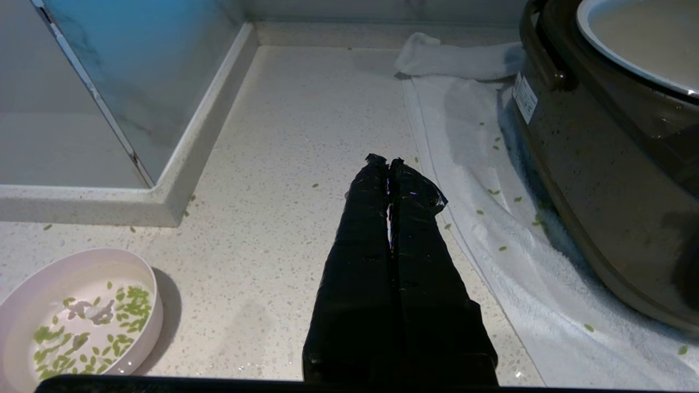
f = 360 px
How far apart, point to point, are the pink bowl at x=76, y=316 and pixel x=481, y=65? Roughly is fine.
Answer:
Approximately 61 cm.
